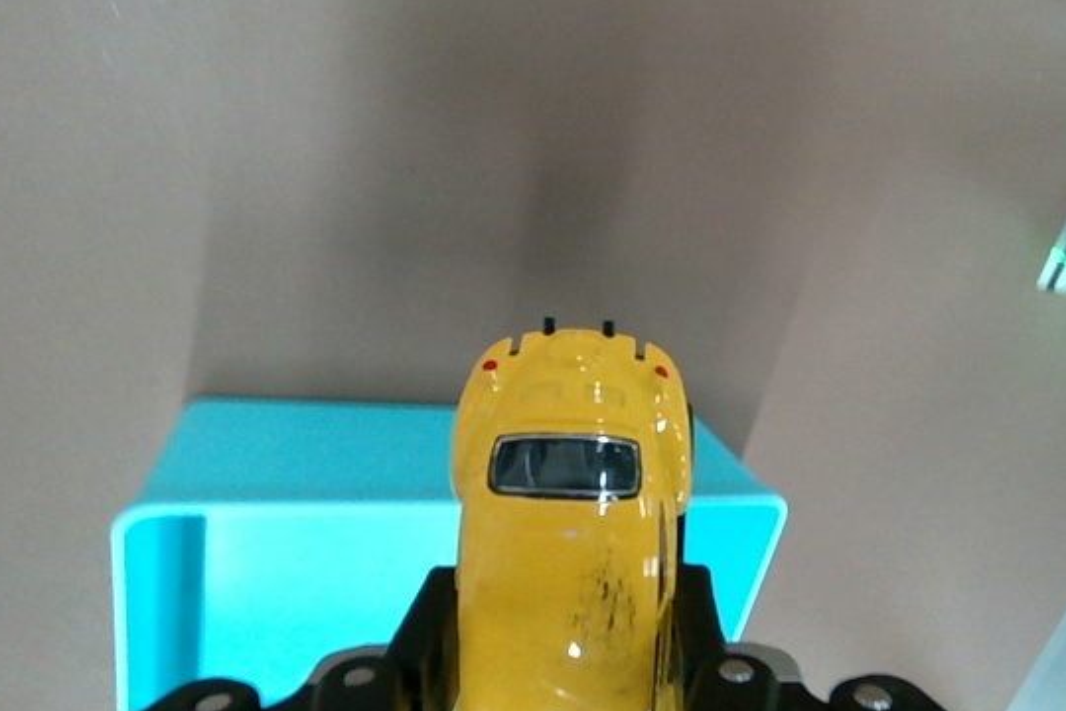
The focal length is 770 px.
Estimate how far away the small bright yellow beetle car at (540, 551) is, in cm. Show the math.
Real size ≈ 3.8 cm
Edges: (461, 550), (678, 553)
Size in the image = sqrt((678 - 461)^2 + (553 - 550)^2) = 217 px
Depth = focal length * real size / size in the image = 770 * 3.8 / 217 = 13.5 cm
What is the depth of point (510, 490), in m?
0.133
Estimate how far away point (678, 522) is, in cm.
15.5
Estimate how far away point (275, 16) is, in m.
0.330
